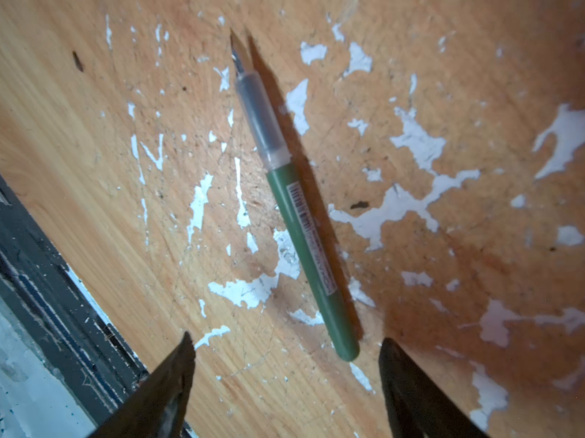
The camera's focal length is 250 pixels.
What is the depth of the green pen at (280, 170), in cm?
9.4
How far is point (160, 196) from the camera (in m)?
0.126
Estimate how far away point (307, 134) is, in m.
0.092
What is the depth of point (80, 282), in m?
0.179
